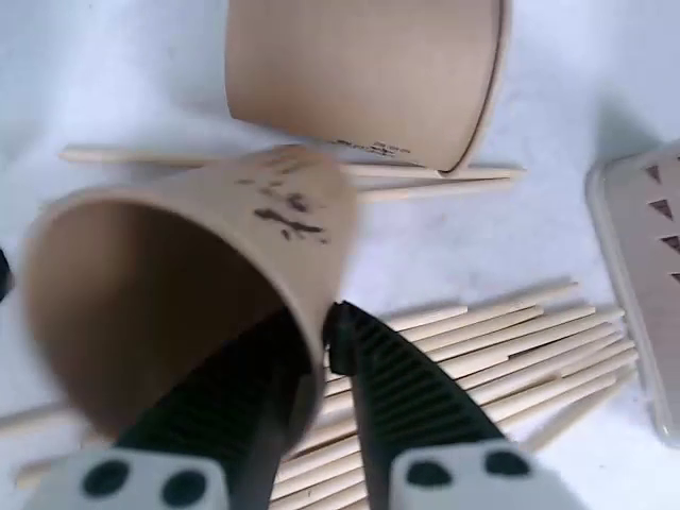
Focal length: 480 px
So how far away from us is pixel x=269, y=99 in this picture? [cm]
15.4 cm
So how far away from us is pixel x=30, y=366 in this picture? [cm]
16.3 cm
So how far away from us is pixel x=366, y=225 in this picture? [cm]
19.8 cm
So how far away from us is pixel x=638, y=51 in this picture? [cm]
24.9 cm
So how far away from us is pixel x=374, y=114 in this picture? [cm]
15.5 cm
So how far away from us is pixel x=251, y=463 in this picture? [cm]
8.3 cm
